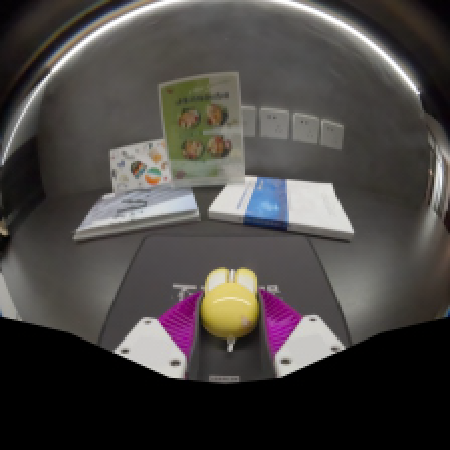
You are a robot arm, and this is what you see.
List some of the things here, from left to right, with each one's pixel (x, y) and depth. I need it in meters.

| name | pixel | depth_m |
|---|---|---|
| white and blue book | [113, 213] | 0.360 |
| white patterned card | [141, 165] | 0.483 |
| black mouse pad | [163, 272] | 0.235 |
| green menu sign | [199, 115] | 0.378 |
| white wall socket | [248, 113] | 0.431 |
| white wall socket | [274, 123] | 0.442 |
| white wall socket | [306, 127] | 0.439 |
| white and blue book | [314, 207] | 0.353 |
| white wall socket | [332, 133] | 0.435 |

